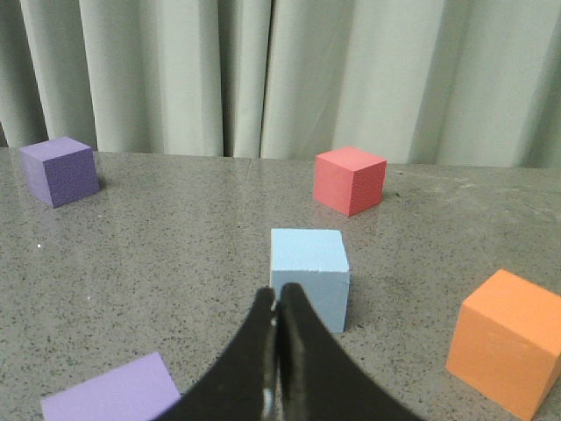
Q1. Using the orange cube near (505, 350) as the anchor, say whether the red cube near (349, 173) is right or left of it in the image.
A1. left

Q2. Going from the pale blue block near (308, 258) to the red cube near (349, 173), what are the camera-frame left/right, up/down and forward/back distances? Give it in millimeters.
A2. right: 57 mm, up: 75 mm, forward: 159 mm

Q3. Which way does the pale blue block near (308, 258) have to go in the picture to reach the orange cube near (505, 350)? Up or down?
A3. down

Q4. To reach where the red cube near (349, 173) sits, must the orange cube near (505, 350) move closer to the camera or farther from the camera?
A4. farther

